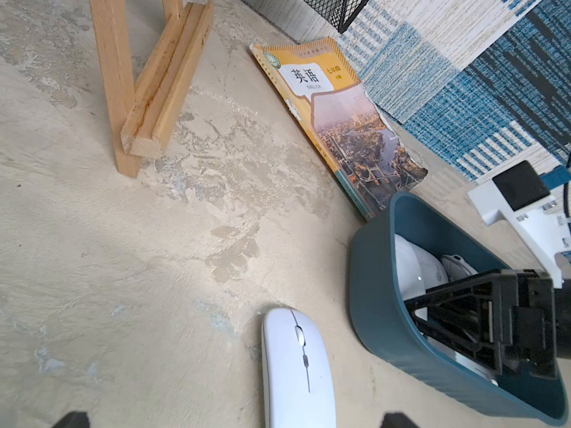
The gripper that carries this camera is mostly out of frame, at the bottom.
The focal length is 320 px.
my fingertips and the flat mouse at 296,394, less than 0.3 metres apart? True or false?

true

What advance is still needed to bring the fingertips level with the storage box at 377,308 (m)?

0.157 metres

Where does the storage box at 377,308 sit, left or right, with respect to the gripper?

right

